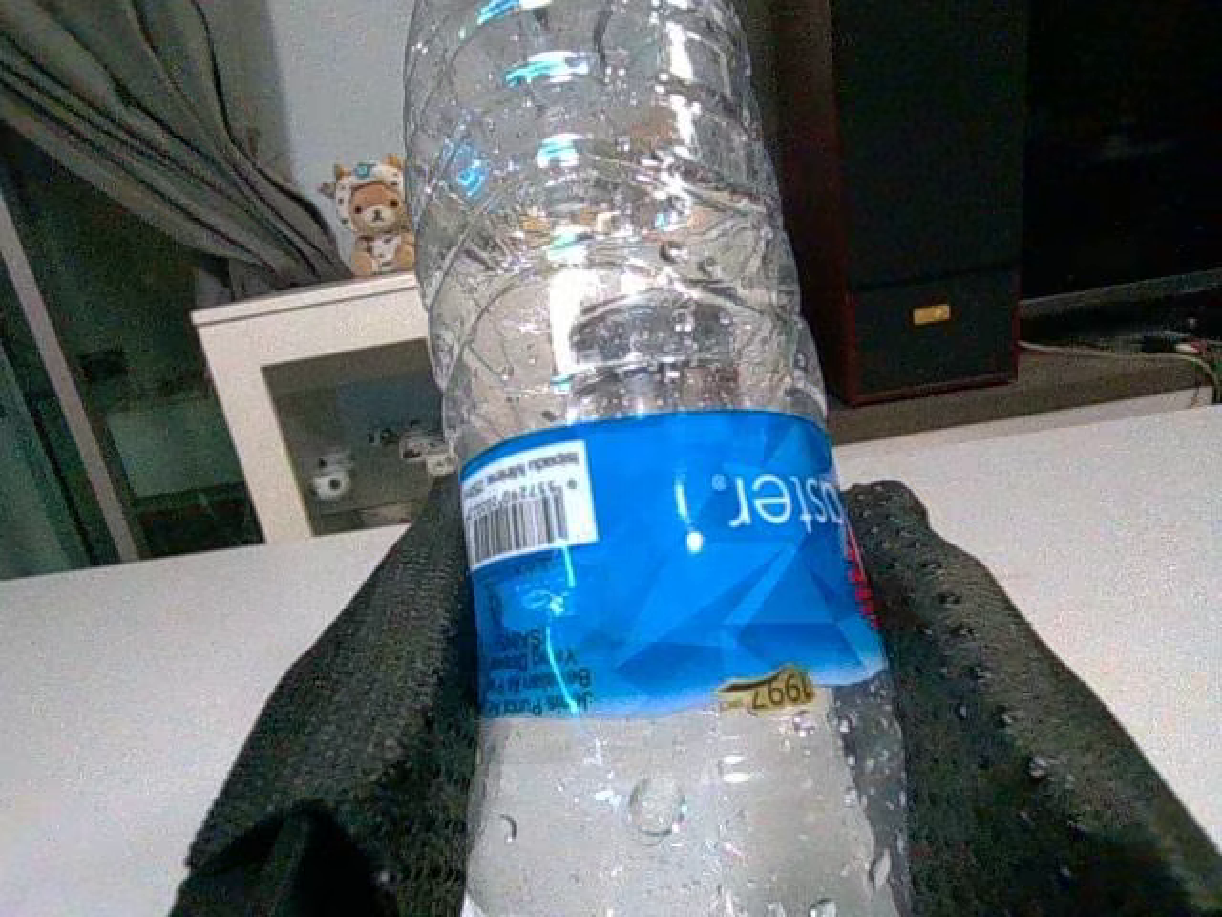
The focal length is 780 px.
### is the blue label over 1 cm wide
Yes.

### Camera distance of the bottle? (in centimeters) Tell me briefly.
From the lens, the bottle is about 7 cm away.

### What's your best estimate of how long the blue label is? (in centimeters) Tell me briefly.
In the real world, the longest dimension of the blue label is about 4 cm.

